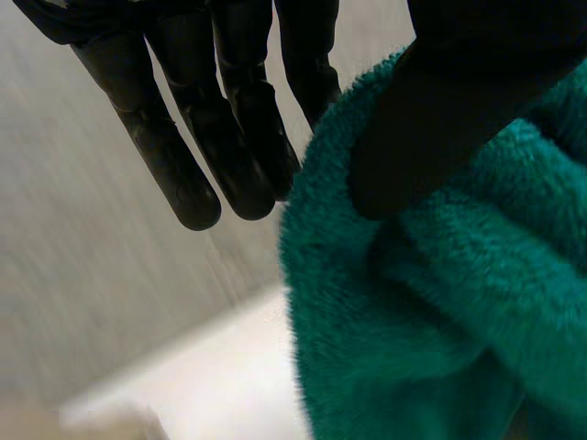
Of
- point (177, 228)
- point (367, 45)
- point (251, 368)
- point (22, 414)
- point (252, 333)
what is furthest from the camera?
point (367, 45)

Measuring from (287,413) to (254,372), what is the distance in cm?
9.4

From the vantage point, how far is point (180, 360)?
0.513 m

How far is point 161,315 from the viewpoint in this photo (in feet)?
1.962

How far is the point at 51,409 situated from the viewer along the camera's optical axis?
0.534 meters

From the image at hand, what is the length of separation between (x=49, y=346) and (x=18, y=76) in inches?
15.66

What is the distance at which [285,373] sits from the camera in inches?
14.65

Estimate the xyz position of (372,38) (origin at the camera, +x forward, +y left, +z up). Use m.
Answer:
(0.766, -0.168, 0.397)

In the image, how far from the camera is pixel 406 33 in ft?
2.637

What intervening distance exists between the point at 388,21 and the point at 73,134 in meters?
0.667

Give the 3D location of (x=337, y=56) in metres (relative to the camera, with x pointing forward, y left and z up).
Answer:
(0.730, -0.087, 0.340)

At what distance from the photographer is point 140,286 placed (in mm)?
584

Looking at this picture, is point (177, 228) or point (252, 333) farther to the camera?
point (177, 228)

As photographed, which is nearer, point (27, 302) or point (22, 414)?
point (22, 414)

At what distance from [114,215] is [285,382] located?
387mm

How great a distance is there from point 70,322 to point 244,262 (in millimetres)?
286

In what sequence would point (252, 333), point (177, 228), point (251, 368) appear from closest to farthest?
1. point (251, 368)
2. point (252, 333)
3. point (177, 228)

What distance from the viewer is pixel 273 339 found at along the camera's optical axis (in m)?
0.454

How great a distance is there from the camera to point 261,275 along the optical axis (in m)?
0.670

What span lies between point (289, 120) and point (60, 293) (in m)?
0.482

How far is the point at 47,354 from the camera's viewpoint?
1.744 ft

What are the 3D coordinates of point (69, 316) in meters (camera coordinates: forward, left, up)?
(0.543, 0.342, -0.142)

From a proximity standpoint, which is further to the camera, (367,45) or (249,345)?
(367,45)
